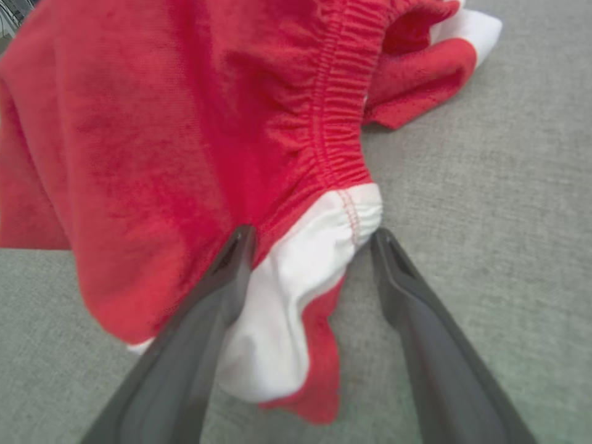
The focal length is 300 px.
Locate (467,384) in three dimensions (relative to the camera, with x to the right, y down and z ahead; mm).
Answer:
(33, 32, 56)

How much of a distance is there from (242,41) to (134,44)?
1.17 inches

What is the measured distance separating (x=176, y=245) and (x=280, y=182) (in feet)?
0.124

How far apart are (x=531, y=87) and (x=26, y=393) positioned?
0.786 ft

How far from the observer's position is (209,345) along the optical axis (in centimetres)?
6.9

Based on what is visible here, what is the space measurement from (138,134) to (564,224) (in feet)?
0.439

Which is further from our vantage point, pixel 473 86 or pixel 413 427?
pixel 473 86

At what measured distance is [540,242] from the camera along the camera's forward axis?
8.8cm

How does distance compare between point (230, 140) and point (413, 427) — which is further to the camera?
point (230, 140)

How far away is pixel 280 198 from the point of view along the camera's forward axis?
100 mm

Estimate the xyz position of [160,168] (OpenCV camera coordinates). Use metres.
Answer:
(-0.041, -0.016, 0.093)

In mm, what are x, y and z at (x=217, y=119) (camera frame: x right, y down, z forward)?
(-25, -33, 99)

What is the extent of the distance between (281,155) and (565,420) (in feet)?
0.339

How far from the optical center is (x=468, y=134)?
0.119 meters

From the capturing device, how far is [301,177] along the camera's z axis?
0.097 metres

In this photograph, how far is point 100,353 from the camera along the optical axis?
0.356ft

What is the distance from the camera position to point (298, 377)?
7.3cm

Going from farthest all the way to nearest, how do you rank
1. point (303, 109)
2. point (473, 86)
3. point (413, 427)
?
point (473, 86)
point (303, 109)
point (413, 427)

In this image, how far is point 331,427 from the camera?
0.078 m

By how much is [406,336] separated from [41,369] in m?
0.129

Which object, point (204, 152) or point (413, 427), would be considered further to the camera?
point (204, 152)

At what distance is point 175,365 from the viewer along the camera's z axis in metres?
0.062

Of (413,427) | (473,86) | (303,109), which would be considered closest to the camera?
(413,427)
